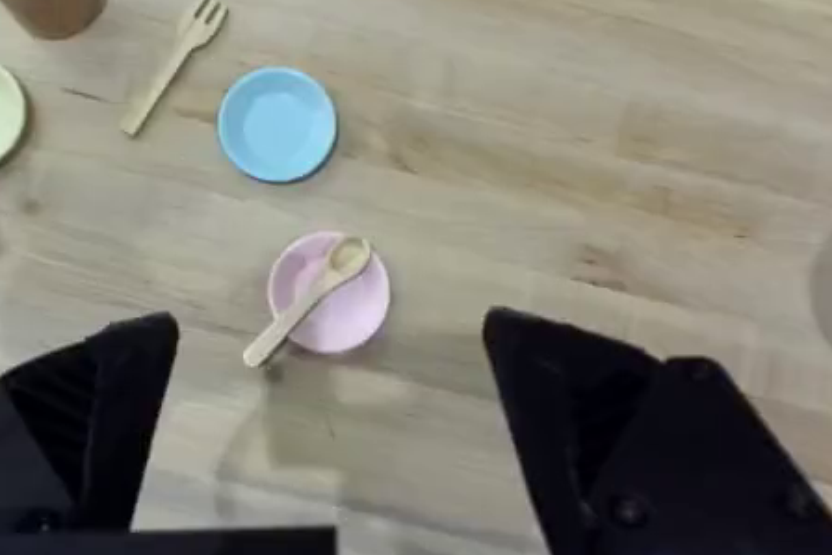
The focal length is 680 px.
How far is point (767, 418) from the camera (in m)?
0.442
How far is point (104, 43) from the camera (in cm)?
46.9
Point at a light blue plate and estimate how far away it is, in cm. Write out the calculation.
Pixel: (277, 121)
Edges: (218, 125), (337, 125)
Apparent size = 337 - 218 = 119 px
Real size ≈ 7.9 cm
Depth = focal length · real size / apparent size = 680 · 7.9 / 119 = 45.1 cm
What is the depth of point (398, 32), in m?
0.471
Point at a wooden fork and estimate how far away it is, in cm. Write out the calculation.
Pixel: (203, 19)
Edges: (122, 122), (216, 2)
Apparent size = √((216 - 122)² + (122 - 2)²) = 152 px
Real size ≈ 10.5 cm
Depth = focal length · real size / apparent size = 680 · 10.5 / 152 = 47.0 cm
